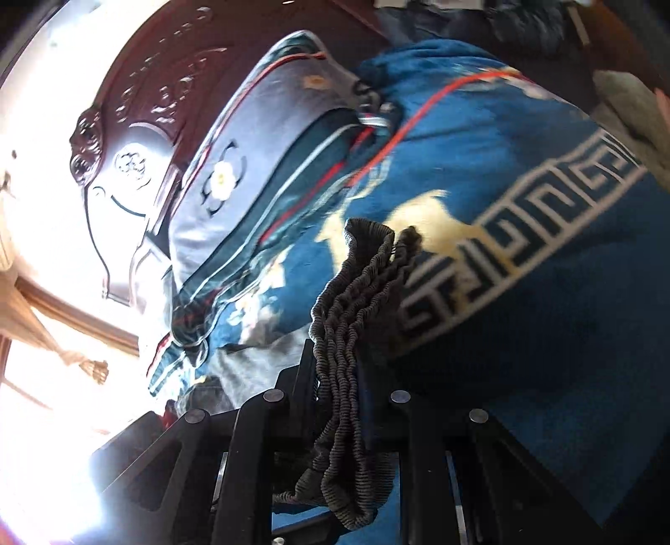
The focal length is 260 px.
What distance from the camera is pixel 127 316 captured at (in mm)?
1513

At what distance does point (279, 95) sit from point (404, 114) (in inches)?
9.41

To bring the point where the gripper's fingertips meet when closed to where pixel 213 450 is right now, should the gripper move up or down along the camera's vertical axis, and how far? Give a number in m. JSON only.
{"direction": "down", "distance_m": 0.018}

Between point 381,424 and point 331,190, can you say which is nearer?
point 381,424

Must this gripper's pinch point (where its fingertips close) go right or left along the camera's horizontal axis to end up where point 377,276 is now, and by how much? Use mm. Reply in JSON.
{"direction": "right", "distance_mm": 22}

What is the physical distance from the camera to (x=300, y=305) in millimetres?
349

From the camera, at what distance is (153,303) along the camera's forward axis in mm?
733

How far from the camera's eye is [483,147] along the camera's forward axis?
194 millimetres

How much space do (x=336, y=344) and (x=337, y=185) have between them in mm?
287

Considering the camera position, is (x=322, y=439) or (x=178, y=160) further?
(x=178, y=160)

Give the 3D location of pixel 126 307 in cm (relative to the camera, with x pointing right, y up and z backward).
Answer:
(-147.7, -20.4, -139.6)

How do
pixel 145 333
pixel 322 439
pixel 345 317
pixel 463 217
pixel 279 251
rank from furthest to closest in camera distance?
pixel 145 333 > pixel 279 251 > pixel 463 217 > pixel 345 317 > pixel 322 439

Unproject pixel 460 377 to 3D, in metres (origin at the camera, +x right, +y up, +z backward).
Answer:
(0.091, -0.070, -0.159)

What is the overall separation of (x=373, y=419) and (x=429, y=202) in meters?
0.212

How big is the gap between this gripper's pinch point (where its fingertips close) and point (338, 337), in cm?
1.5

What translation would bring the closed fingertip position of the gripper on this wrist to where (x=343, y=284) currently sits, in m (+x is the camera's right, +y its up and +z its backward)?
(0.004, 0.034, -0.005)

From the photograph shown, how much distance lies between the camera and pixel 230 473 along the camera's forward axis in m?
0.046

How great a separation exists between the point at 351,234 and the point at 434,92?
0.906 ft

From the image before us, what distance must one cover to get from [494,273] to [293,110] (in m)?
0.387

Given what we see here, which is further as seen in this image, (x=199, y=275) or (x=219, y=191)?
(x=199, y=275)

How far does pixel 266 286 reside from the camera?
1.450 feet

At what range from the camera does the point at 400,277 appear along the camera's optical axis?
0.130 meters

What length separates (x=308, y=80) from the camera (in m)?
0.372

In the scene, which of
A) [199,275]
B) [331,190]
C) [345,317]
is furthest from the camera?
[199,275]

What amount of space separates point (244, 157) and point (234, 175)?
48 mm

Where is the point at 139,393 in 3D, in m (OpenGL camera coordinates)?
(-1.718, -1.007, -1.637)

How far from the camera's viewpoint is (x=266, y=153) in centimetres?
40.2
